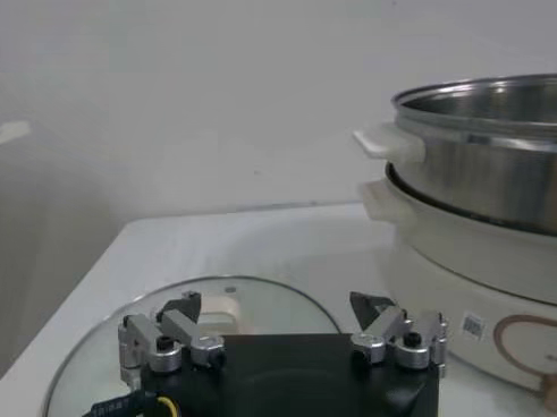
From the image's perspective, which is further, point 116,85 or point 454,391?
point 116,85

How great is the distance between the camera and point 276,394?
13.2 cm

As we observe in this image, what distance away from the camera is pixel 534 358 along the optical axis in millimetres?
281

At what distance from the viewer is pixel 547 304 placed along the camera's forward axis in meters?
0.271

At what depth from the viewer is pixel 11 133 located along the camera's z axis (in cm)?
47.7

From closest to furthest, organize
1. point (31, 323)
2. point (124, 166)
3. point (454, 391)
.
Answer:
point (454, 391) → point (124, 166) → point (31, 323)

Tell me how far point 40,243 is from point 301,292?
0.582 m

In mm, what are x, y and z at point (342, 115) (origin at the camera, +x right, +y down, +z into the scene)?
(106, -158, 643)

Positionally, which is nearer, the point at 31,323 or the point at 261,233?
the point at 261,233

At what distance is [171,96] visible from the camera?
0.623 m

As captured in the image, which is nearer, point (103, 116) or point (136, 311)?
point (136, 311)

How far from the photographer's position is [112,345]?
37.1 cm

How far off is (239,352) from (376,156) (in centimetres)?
20.9

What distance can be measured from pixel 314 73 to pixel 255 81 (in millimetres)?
97

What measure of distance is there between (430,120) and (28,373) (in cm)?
43.2

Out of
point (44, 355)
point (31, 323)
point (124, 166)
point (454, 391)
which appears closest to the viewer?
point (454, 391)

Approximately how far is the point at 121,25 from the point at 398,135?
1.604 ft

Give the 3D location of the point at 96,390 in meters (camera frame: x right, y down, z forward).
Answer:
(-0.162, 0.162, 0.318)

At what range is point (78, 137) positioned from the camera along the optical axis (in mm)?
643

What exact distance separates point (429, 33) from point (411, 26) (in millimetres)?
31

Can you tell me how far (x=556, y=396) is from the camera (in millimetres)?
274

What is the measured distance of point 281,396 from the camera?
13.1 centimetres

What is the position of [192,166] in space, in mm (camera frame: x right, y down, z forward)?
(-157, -77, 669)
